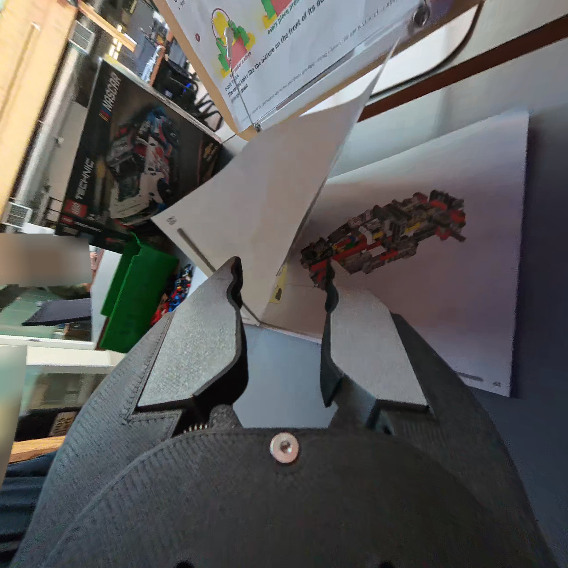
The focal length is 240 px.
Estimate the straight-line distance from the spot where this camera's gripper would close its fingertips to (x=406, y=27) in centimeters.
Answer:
19.1

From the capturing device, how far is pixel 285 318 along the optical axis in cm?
28.3

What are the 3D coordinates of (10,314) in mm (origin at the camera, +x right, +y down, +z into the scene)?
(-5454, 611, 4757)

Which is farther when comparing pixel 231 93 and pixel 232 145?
pixel 232 145

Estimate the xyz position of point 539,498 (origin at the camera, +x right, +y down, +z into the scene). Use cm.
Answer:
(12.9, 10.9, 12.0)

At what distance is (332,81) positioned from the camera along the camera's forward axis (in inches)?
8.69

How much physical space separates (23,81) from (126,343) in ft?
24.114

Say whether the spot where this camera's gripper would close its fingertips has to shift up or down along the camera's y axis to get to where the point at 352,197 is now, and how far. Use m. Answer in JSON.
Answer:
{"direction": "up", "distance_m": 0.080}

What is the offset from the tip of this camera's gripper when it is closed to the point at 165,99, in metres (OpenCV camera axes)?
(-0.272, -0.411, 0.397)

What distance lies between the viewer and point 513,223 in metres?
0.155

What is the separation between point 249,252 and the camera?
0.585 ft

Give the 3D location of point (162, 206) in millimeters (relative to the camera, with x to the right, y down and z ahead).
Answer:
(-357, -229, 701)

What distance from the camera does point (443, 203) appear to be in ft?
0.621

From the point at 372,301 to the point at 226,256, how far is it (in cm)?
10.8

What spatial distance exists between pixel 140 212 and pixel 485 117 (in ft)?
2.531

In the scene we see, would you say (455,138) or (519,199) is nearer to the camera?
(519,199)

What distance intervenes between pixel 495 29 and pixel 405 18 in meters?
0.099

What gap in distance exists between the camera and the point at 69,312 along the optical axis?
120.4 centimetres

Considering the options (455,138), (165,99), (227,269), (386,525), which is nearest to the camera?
(386,525)

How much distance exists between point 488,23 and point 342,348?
31.6 centimetres

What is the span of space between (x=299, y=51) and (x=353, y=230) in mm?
179

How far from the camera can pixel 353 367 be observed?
0.235 feet

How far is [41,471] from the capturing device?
0.427 m

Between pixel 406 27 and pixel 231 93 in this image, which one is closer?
pixel 406 27

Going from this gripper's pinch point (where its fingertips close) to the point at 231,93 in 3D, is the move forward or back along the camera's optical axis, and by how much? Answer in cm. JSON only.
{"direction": "forward", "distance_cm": 15.6}

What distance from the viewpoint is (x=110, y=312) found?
74.9cm

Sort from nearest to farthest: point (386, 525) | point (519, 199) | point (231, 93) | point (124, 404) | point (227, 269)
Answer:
point (386, 525) → point (124, 404) → point (227, 269) → point (519, 199) → point (231, 93)
